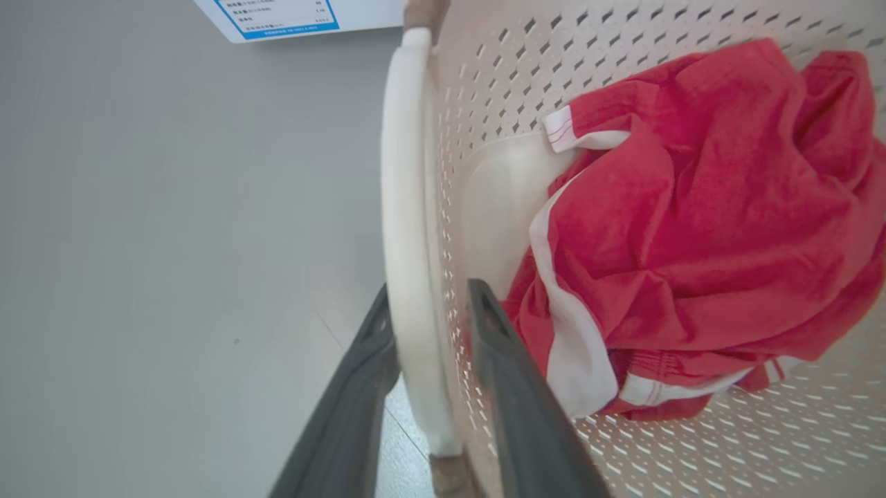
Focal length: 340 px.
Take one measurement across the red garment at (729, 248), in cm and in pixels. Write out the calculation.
True size ≈ 20.4 cm
Edges: (679, 59), (766, 385)
Size in pixels = √((766 - 679)² + (385 - 59)²) = 337 px
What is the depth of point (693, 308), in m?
0.171
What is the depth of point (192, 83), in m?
0.253
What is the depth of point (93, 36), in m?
0.251
